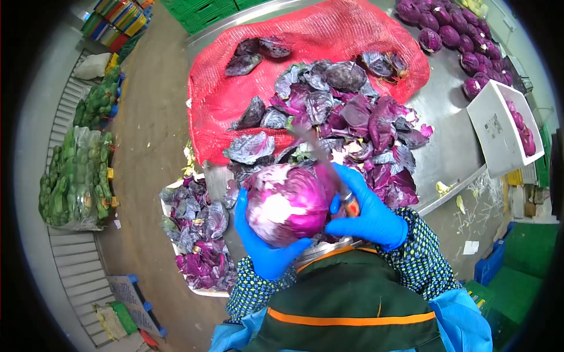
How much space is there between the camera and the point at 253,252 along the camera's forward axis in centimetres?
24.4

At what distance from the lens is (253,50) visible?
0.531 metres

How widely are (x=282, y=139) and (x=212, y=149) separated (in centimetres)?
20.0

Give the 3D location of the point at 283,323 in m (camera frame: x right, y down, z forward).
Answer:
(-0.006, 0.184, 0.164)

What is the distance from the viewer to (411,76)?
390 millimetres

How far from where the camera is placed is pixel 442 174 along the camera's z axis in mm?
449

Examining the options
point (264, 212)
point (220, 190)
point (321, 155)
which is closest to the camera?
point (264, 212)

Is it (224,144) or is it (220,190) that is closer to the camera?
(224,144)

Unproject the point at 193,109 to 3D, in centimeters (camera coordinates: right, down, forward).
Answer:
(-28.5, -19.3, 46.2)

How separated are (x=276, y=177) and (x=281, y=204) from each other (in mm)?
33

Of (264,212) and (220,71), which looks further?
(220,71)

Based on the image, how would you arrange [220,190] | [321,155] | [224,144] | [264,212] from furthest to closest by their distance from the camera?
1. [220,190]
2. [224,144]
3. [321,155]
4. [264,212]

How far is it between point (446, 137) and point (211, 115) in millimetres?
826

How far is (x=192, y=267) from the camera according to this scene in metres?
0.699

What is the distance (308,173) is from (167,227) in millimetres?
764

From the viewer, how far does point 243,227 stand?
23.4 cm

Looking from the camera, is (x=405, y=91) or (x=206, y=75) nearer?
(x=405, y=91)

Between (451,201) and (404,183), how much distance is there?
130.4 centimetres

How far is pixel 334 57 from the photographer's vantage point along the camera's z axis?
455mm

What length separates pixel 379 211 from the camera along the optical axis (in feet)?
0.718

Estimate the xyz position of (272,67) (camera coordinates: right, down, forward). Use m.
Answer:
(-0.059, -0.379, 0.557)

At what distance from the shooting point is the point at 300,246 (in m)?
0.216

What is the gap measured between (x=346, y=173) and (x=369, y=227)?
3.08 inches
